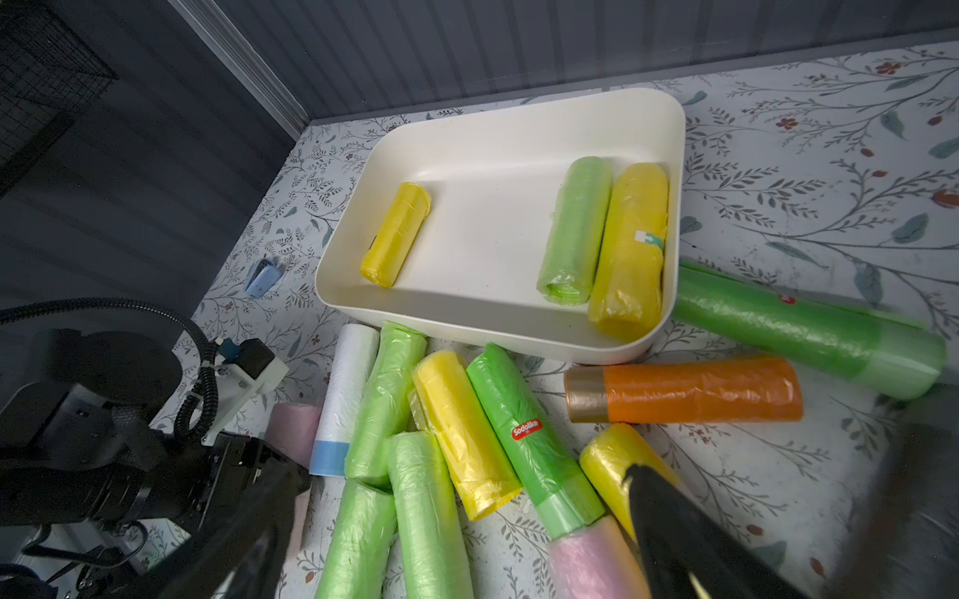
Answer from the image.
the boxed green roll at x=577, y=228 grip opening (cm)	4.8
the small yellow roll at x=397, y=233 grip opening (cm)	4.4
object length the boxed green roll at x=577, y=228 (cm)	14.8
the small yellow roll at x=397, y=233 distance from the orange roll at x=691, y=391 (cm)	33.4
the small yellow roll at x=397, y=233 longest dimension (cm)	13.3
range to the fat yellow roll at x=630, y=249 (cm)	29.0
